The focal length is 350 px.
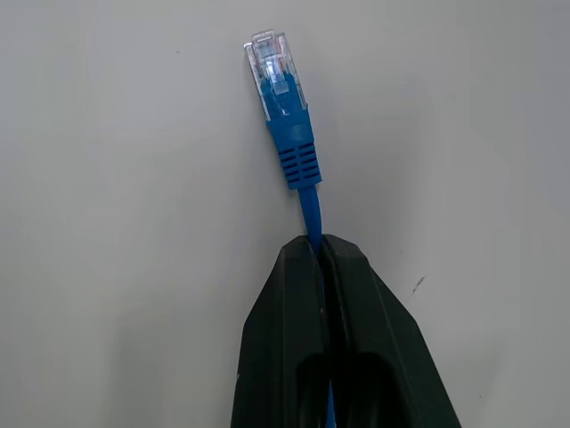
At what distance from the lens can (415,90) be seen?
111mm

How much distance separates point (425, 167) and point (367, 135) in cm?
2.3

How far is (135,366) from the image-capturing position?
118mm

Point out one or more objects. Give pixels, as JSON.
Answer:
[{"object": "blue cable", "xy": [292, 134]}]

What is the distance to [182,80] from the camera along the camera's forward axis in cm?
10.3

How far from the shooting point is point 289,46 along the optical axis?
10.3 centimetres

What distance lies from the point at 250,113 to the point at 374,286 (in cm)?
6.4

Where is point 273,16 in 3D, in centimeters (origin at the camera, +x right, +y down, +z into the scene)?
(-0.2, -5.7, 10.1)

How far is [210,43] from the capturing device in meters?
0.102

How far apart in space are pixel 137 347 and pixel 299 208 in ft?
0.235

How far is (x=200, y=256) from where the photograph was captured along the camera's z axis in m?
0.113

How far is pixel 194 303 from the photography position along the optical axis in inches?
4.56

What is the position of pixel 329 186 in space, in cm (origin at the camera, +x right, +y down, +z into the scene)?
(1.5, -0.9, 11.3)

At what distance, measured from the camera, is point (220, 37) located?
0.101 m

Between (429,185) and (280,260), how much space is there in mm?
65
